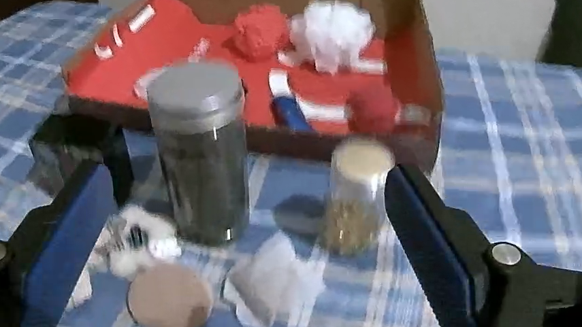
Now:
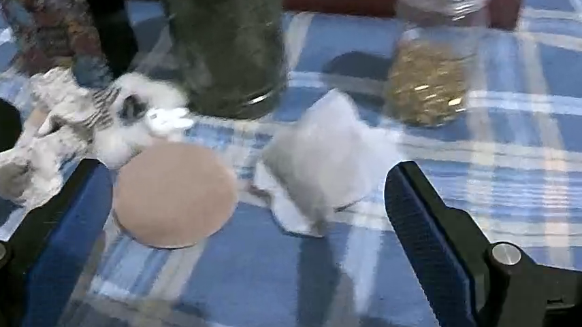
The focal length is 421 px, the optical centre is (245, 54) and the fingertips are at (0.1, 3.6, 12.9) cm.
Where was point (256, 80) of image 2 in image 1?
[226, 219]
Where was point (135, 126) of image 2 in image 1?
[141, 252]
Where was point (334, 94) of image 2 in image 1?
[280, 235]
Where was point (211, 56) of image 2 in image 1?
[193, 198]
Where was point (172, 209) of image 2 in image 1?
[169, 311]
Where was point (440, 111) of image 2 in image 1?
[357, 245]
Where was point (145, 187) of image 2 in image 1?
[149, 295]
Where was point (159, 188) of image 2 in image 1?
[159, 297]
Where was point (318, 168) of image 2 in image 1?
[266, 291]
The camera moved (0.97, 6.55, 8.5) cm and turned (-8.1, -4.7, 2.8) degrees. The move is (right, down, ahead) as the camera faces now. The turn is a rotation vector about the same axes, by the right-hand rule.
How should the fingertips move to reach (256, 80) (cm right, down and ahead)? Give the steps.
In image 1: (226, 219)
Lens distortion: too large to triangulate
Estimated depth ≈ 20.1 cm
Right of the camera = (x − centre x) × depth / focal length = (256 − 245) × 20.1 / 421 = 0.5 cm
Down from the camera = (y − centre y) × depth / focal length = (80 − 54) × 20.1 / 421 = 1.2 cm
Offset = (right, down, depth) − fingertips = (0.5, 1.2, 20.1) − (0.1, 3.6, 12.9) = (0.4, -2.4, 7.2) cm
Would closing now pinch that exact spot? no
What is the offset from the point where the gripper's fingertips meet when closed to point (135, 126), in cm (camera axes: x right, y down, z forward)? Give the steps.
In image 1: (141, 252)
Lens distortion: too large to triangulate
Estimated depth ≈ 19.8 cm
Right of the camera ≈ -5.3 cm
Down from the camera ≈ 3.5 cm
Offset = (right, down, depth) − fingertips = (-5.3, 3.5, 19.8) − (0.1, 3.6, 12.9) = (-5.4, -0.1, 6.9) cm
Would closing now pinch that exact spot? no
